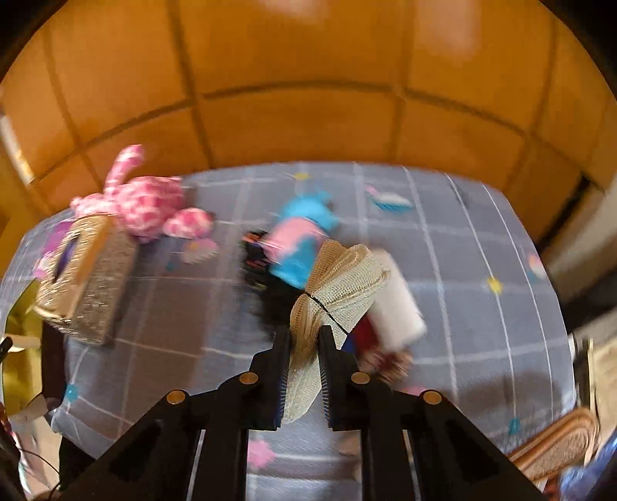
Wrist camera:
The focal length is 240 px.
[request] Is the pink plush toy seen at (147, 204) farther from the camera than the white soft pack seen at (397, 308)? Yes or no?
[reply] Yes.
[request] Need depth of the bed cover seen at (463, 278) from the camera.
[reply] 28.5 centimetres.
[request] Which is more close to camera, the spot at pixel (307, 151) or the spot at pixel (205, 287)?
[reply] The spot at pixel (205, 287).
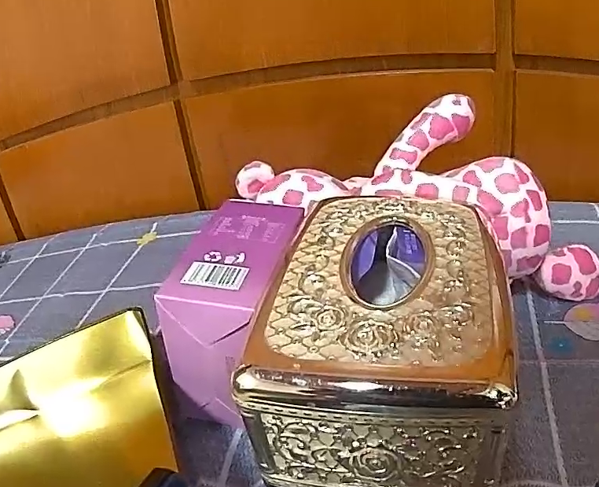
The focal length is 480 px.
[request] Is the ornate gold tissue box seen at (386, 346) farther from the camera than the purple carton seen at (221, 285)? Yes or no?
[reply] No.
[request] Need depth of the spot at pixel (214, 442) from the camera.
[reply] 28.2 centimetres.
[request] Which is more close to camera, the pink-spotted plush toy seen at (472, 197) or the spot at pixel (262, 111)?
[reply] The pink-spotted plush toy seen at (472, 197).
